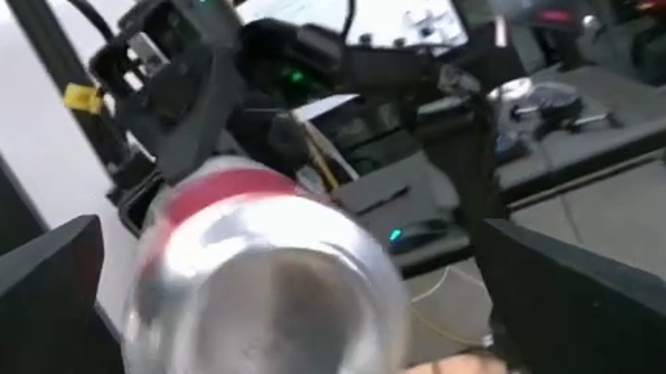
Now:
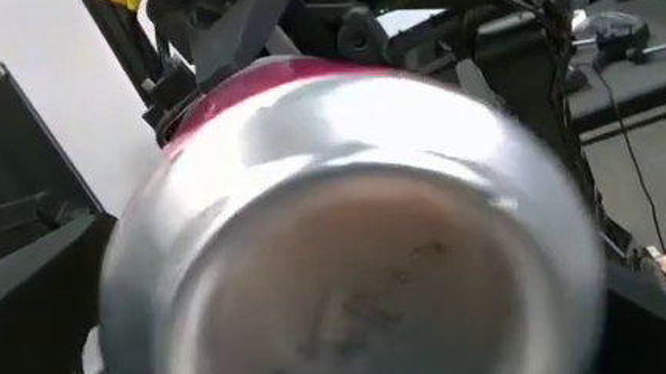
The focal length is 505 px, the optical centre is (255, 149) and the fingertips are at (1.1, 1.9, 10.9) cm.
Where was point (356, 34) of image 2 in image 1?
[282, 134]
